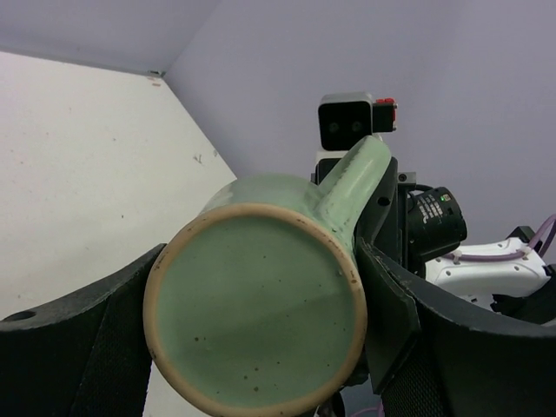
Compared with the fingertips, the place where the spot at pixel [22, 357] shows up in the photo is lower.
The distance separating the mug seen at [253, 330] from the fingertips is 1.8 inches.
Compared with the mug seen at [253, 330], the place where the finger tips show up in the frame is higher.
